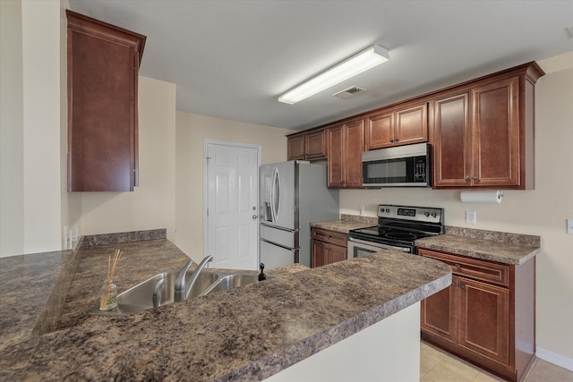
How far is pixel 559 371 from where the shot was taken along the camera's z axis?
1954 millimetres

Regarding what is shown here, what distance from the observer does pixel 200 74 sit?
2342 millimetres

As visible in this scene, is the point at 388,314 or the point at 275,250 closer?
the point at 388,314

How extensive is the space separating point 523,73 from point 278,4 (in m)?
1.88

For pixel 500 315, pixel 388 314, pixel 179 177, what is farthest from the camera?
pixel 179 177

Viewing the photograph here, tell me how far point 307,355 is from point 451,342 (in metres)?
2.36

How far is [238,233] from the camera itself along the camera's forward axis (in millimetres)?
3922

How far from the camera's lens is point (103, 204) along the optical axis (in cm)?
219

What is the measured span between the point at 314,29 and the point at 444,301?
236cm

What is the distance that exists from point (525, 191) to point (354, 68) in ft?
5.81

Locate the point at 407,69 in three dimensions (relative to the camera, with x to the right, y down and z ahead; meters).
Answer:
(1.06, -1.06, 2.24)

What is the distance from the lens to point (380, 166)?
2.90 m

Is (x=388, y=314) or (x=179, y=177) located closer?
(x=388, y=314)

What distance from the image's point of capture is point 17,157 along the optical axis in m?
1.05

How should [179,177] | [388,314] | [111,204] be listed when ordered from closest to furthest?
[388,314]
[111,204]
[179,177]

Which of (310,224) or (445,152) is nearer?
(445,152)

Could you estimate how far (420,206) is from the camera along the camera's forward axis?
9.49ft

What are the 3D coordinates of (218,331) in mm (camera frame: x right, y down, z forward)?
(-123, 253, 463)

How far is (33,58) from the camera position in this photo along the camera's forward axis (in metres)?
1.06

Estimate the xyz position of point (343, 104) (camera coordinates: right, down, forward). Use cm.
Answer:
(70, -107, 317)

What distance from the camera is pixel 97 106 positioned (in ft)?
4.93

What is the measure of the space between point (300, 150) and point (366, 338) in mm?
3491

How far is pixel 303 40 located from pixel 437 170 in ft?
5.60
